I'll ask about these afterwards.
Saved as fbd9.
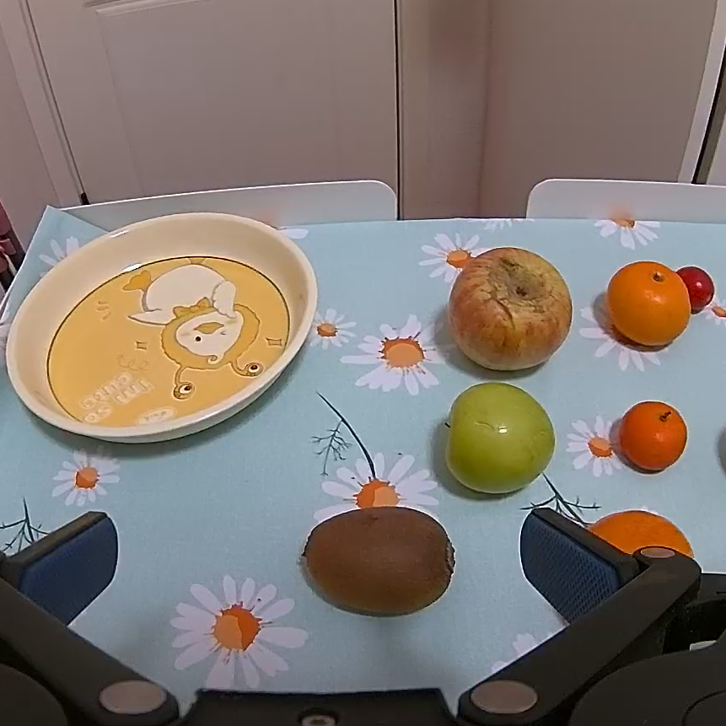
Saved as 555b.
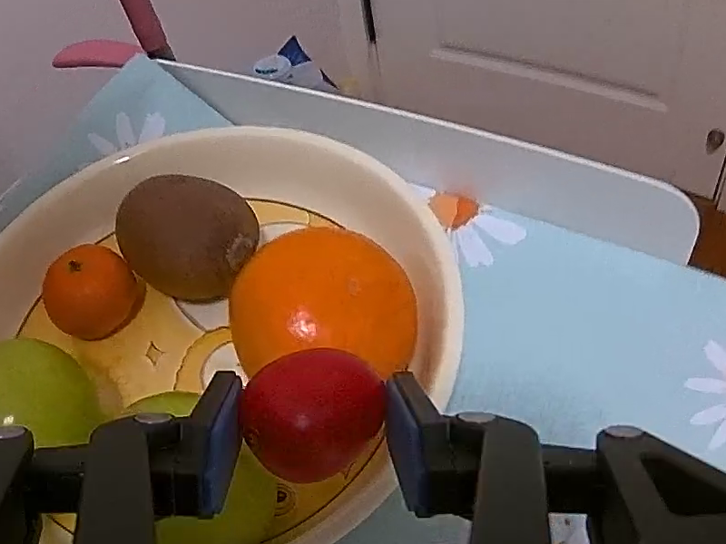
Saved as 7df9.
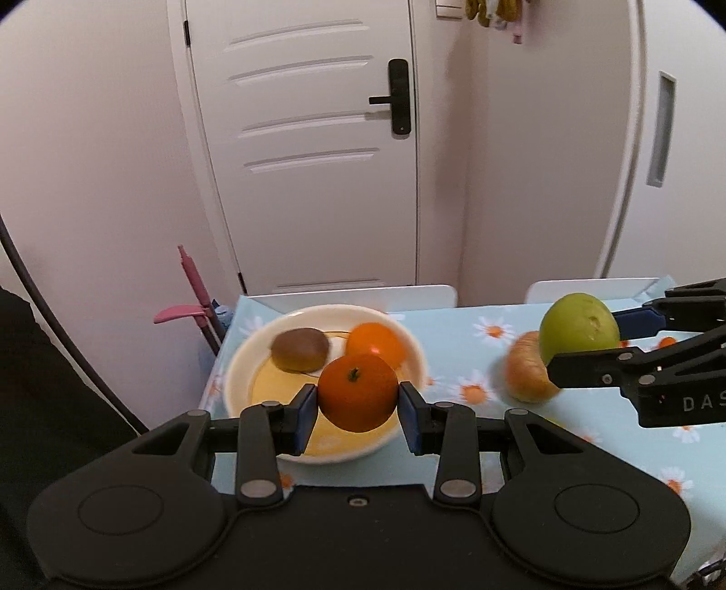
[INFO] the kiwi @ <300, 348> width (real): 66 mm
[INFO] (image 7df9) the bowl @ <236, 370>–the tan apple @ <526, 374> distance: 286 mm
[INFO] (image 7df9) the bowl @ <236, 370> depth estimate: 334 mm
